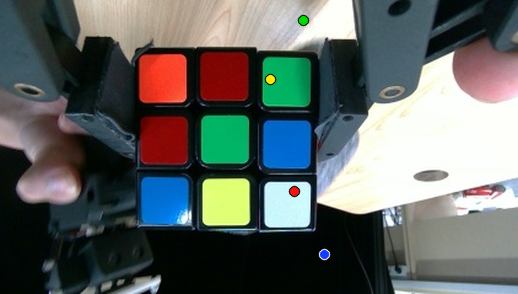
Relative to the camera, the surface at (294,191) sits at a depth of 9.2 centimeters.
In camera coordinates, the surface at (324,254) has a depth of 133.6 centimeters.
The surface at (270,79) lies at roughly 9.0 centimeters from the camera.
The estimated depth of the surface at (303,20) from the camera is 21.8 centimeters.
